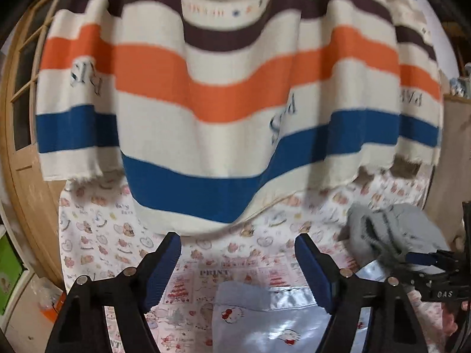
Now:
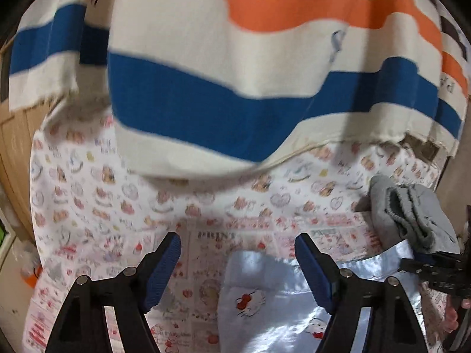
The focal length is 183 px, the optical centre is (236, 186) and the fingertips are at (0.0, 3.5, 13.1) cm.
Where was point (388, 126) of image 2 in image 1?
[335, 175]
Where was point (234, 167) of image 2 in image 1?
[218, 227]
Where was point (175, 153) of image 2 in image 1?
[176, 221]
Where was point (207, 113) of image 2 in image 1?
[193, 195]
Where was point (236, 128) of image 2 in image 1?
[214, 201]
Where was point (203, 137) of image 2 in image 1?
[193, 210]
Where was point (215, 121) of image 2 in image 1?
[199, 199]
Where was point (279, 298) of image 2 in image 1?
[257, 313]
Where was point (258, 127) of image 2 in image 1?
[227, 199]
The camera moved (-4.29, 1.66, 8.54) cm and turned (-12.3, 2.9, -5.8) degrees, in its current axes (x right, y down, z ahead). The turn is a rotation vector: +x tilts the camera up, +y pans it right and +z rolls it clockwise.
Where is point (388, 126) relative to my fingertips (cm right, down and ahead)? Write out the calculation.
Same point in image 1: (335, 175)
Lens distortion: too large to triangulate
Estimated depth ~ 14.9 cm
Right of the camera ~ 17.7 cm
Down from the camera ~ -6.9 cm
From the fingertips = (right, down, depth) - fingertips = (17.7, -6.9, 14.9) - (0.0, 3.5, 13.1) = (17.7, -10.4, 1.8) cm
Between the fingers? no
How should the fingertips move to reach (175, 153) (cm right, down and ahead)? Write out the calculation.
Same point in image 1: (176, 221)
Lens distortion: too large to triangulate
Estimated depth ~ 15.5 cm
Right of the camera ~ -5.5 cm
Down from the camera ~ -2.9 cm
From the fingertips = (right, down, depth) - fingertips = (-5.5, -2.9, 15.5) - (0.0, 3.5, 13.1) = (-5.5, -6.4, 2.4) cm
Between the fingers? no
